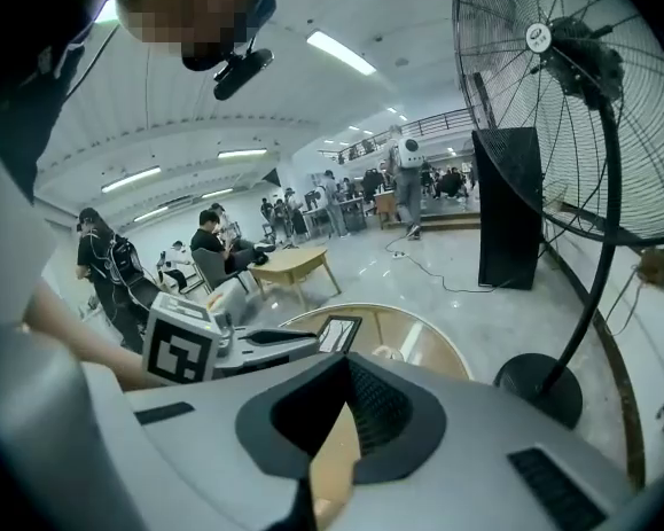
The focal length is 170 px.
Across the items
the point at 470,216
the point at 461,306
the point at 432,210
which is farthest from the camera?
the point at 432,210

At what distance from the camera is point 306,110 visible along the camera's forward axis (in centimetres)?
310.5

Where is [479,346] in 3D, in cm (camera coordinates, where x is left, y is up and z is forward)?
(-78.8, -44.3, 68.8)

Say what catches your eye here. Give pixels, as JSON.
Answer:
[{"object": "container", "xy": [388, 353]}]

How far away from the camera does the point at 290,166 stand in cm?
512.8

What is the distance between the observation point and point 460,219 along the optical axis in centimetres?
252.7

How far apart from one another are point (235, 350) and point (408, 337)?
416 mm

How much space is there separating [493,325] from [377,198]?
3382mm

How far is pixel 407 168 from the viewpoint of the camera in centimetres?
206.2

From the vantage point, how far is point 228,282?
1809 mm

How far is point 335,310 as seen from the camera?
595mm

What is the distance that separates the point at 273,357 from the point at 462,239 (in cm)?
264.7

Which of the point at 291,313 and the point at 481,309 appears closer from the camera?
the point at 481,309

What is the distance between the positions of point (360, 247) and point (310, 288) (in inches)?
53.74

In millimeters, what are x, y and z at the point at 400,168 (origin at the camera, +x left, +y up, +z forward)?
(-950, 1387, 2142)

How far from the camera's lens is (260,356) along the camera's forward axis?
167mm

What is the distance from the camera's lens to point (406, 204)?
2360mm

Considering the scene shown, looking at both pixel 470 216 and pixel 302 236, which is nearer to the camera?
pixel 470 216
